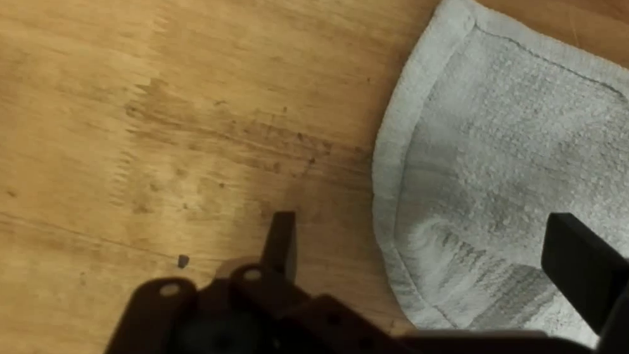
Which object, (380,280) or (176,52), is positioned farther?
(380,280)

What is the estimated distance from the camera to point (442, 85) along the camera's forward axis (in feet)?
0.620

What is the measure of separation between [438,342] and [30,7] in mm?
192

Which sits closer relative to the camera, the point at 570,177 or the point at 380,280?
the point at 570,177

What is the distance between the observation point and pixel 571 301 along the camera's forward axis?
140 mm

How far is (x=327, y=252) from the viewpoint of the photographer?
0.678 ft

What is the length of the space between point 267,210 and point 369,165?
0.048m

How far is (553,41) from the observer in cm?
18.3

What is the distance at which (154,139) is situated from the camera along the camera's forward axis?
0.196m

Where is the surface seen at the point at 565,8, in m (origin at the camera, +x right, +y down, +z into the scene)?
(0.102, -0.068, 0.183)

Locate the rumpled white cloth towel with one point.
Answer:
[497, 155]

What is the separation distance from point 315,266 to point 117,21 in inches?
5.11

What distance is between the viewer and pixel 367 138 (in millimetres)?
196

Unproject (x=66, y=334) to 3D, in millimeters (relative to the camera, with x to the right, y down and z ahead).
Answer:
(-111, 71, 216)

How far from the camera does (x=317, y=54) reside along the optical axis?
0.188 metres

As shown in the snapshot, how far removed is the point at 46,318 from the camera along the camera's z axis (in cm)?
21.4

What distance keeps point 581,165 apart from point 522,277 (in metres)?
0.055
